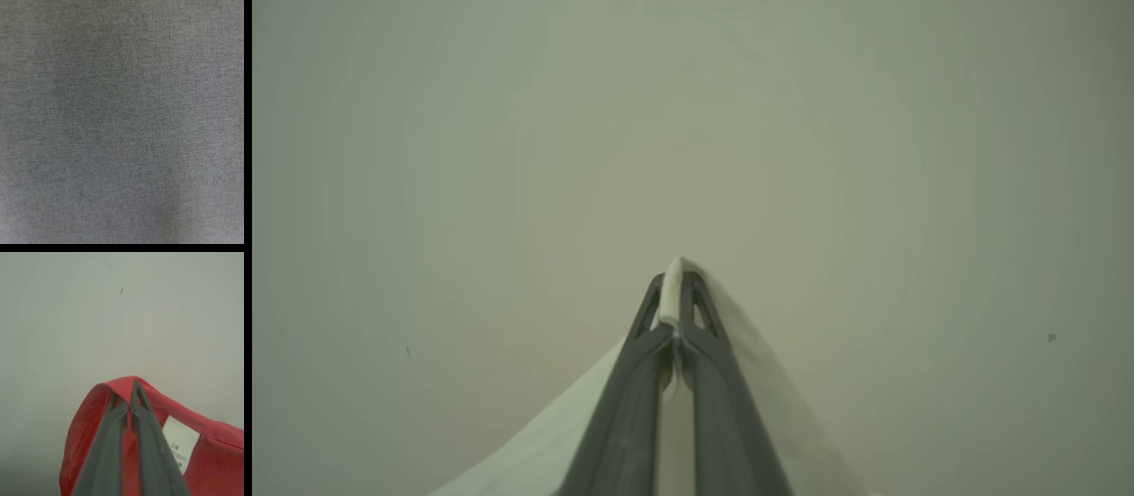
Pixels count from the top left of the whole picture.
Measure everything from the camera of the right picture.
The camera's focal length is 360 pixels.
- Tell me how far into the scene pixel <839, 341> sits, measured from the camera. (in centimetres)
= 28.5
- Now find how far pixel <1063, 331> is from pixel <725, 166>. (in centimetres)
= 29.7
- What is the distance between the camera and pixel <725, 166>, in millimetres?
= 342
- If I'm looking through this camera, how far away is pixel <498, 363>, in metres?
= 0.347
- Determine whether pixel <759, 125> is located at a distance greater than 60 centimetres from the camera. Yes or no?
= no
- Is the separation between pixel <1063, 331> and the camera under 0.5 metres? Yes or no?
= yes
